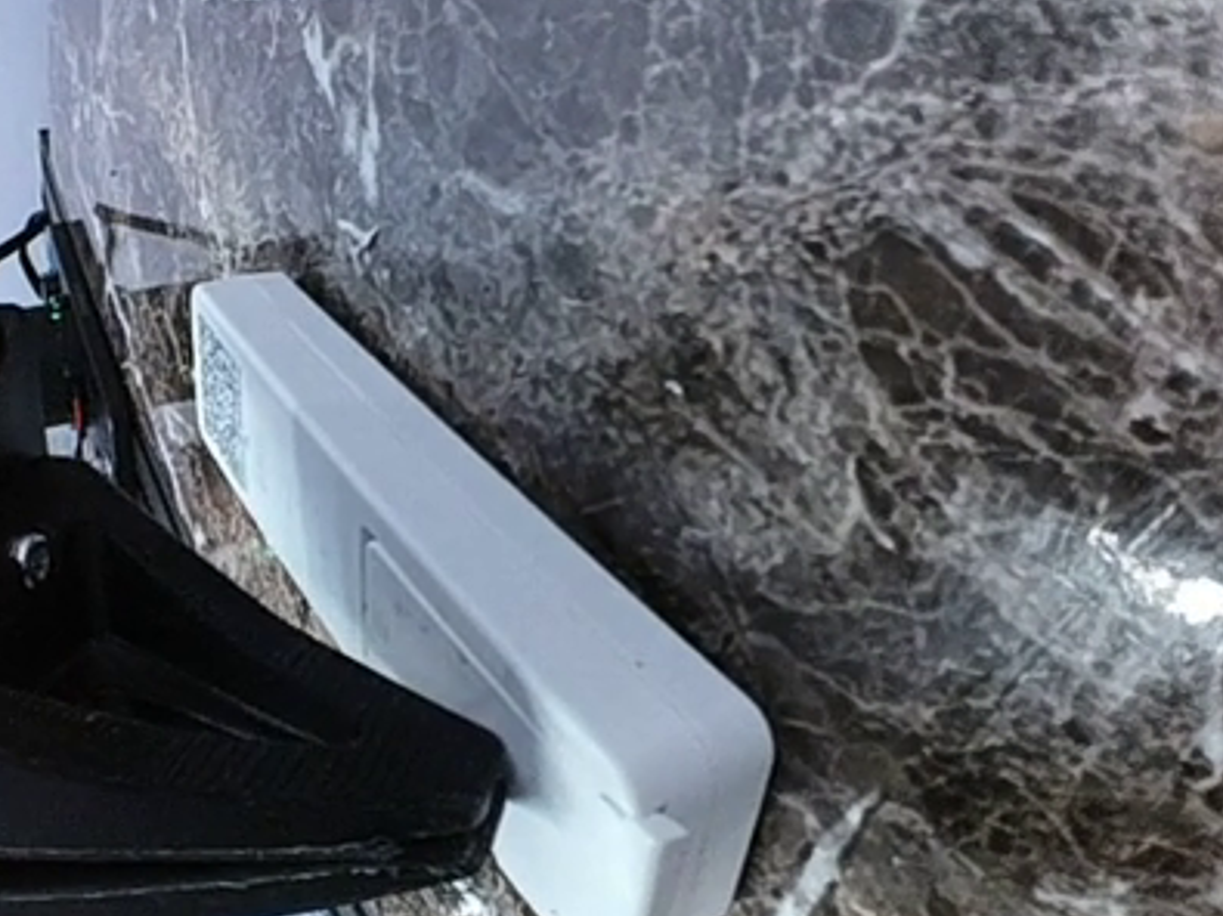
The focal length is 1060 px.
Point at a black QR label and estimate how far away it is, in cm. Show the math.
Location: (224, 422)
Endpoints: (215, 334), (226, 464)
Size in pixels = sqrt((226 - 215)**2 + (464 - 334)**2) = 130 px
Physical size ~ 2.4 cm
Depth = focal length * physical size / size in pixels = 1060 * 2.4 / 130 = 19.6 cm
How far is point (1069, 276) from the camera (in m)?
0.071
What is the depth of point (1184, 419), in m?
0.066
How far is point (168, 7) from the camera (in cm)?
26.4
